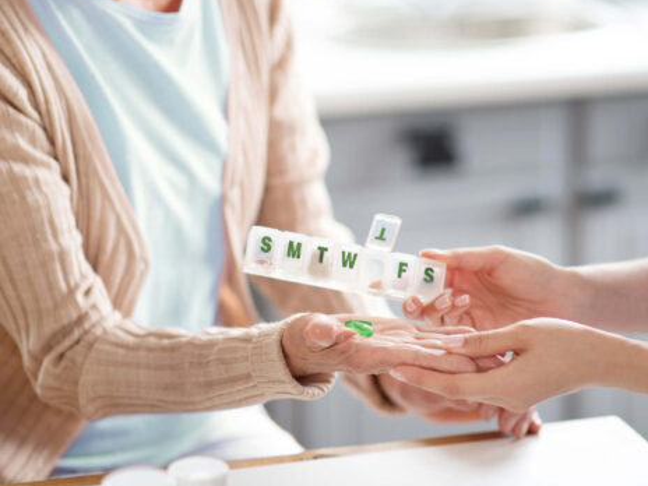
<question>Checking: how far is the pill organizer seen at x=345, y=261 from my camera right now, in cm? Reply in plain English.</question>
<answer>The distance between the lens and the pill organizer seen at x=345, y=261 is 133 centimetres.</answer>
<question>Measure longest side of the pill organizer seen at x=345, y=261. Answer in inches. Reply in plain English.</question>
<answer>The span of the pill organizer seen at x=345, y=261 along its longest direction is 6 inches.</answer>
